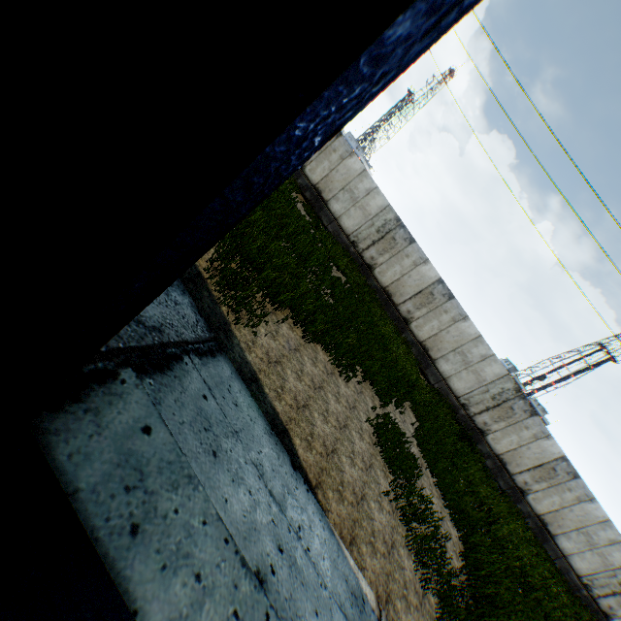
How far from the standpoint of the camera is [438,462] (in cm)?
1005

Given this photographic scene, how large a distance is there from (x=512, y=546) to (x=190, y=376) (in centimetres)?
1326

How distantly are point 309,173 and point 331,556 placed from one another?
18.3m

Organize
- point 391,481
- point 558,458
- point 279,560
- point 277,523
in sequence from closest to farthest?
point 279,560 → point 277,523 → point 391,481 → point 558,458

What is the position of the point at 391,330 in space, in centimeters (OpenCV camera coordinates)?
(394, 97, 1511)

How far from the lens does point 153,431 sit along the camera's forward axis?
260cm

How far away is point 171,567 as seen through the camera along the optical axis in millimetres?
2162

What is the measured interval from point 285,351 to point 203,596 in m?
4.52

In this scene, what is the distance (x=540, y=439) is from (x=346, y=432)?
598 inches

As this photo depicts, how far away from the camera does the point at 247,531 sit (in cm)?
287

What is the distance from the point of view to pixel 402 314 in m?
17.7

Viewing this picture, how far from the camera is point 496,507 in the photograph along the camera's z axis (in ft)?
40.0

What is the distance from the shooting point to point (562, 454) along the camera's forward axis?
16.0m

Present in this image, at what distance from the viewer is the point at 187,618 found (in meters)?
2.08

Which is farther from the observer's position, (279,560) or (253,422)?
(253,422)

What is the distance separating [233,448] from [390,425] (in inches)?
267

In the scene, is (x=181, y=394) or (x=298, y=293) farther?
(x=298, y=293)

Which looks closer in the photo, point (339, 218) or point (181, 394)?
point (181, 394)

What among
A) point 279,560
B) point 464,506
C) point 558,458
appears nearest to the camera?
point 279,560

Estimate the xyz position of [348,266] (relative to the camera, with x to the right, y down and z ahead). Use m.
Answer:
(2.04, -2.35, 16.50)

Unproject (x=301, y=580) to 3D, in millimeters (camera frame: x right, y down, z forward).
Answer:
(-94, 2752, 3162)

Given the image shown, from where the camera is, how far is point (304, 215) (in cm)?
1534

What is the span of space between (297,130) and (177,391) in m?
2.98
